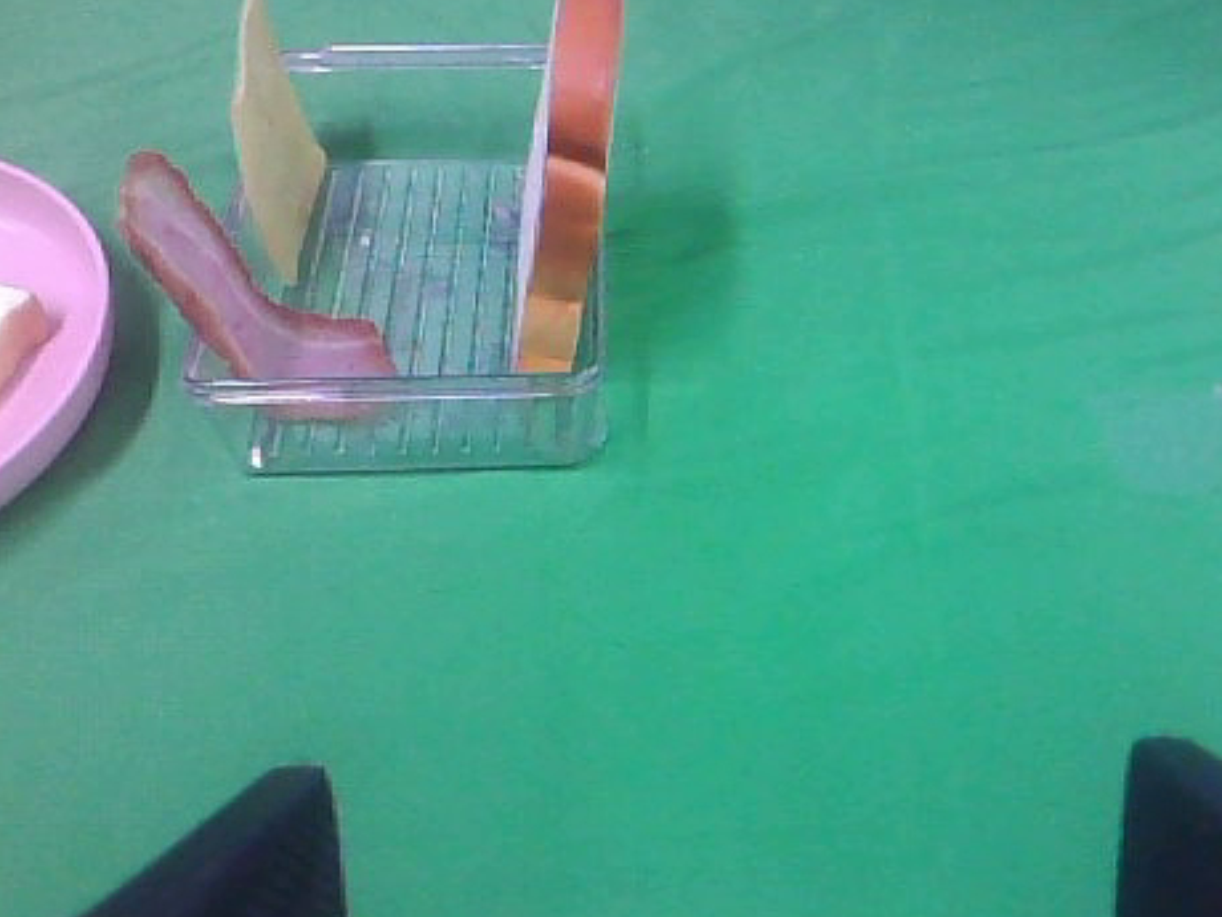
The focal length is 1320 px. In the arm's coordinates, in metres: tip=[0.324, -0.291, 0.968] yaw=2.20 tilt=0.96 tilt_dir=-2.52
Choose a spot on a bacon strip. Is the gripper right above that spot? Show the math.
Bacon strip: pixel (269, 341)
Where the gripper would land: below the image
Gap right in the image: about -0.146 m
Gap up in the image: about 0.270 m
Image right, in the arm's axes = (cos(yaw), sin(yaw)) = (cos(2.20), sin(2.20)) = (-0.589, 0.808)
Image up, in the arm's axes = (-sin(yaw), cos(yaw)) = (-0.808, -0.589)
Move = gap right * image right + gap up * image up = -0.146 * (-0.589, 0.808) + 0.270 * (-0.808, -0.589) = (-0.132, -0.277) m
New position = tip + move = (0.324, -0.291) + (-0.132, -0.277) = (0.192, -0.568) m
Length of the move = sqrt((-0.132)^2 + (-0.277)^2) = 0.307 m
Lined up (within 0.02 m)? 0.307 >= 0.02, so no
